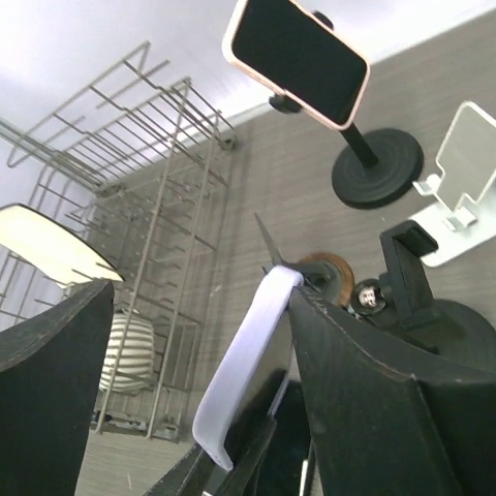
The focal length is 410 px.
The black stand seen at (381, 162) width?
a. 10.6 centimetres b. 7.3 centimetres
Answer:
a
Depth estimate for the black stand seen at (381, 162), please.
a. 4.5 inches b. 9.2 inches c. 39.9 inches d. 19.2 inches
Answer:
d
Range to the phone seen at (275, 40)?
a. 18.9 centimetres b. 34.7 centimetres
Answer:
b
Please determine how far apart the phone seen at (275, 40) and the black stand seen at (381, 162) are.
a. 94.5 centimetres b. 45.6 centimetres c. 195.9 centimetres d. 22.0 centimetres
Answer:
d
